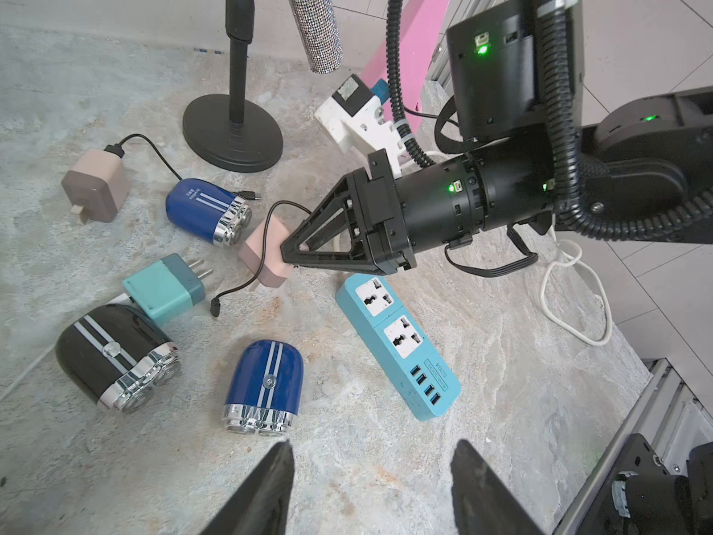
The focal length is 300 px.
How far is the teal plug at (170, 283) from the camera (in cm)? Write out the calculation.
True span: about 4.4 cm
Edges: (158, 261), (186, 310)
Span in the image = sqrt((186 - 158)^2 + (310 - 261)^2) = 56 px
Depth = focal length * true span / span in the image = 300 * 4.4 / 56 = 23.6 cm
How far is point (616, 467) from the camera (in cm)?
37.2
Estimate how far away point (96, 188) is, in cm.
24.1
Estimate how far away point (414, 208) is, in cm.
20.8
